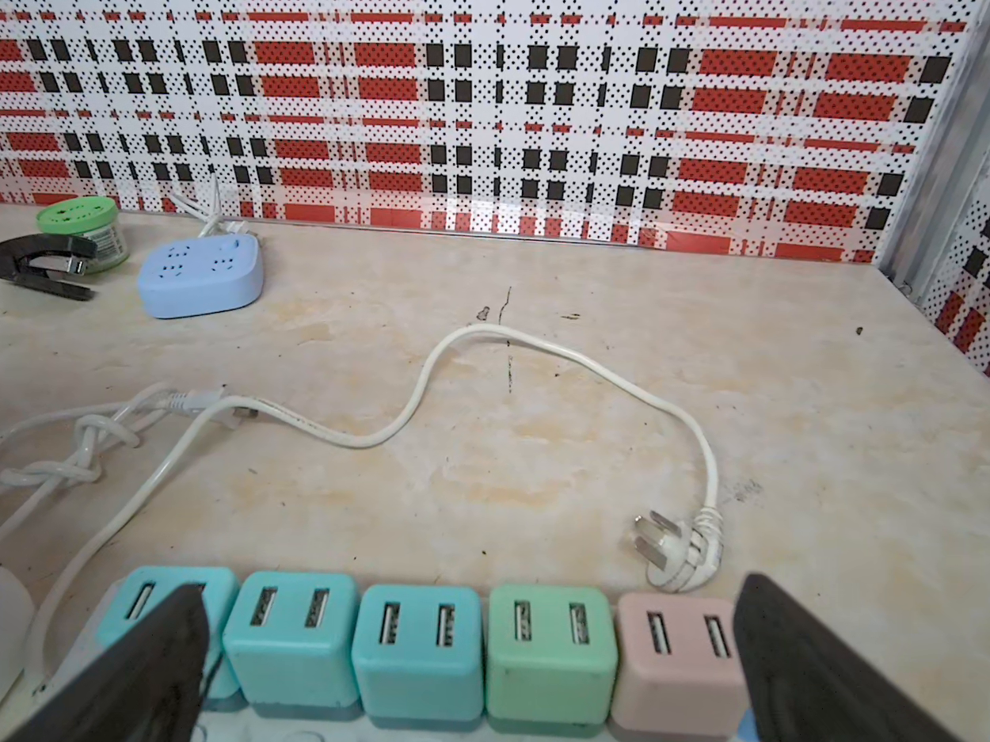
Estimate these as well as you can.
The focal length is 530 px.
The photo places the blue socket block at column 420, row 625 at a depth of 170 mm.
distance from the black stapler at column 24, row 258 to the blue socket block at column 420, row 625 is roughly 515 mm
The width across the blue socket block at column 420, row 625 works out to 40 mm.
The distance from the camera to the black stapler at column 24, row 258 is 482 mm.
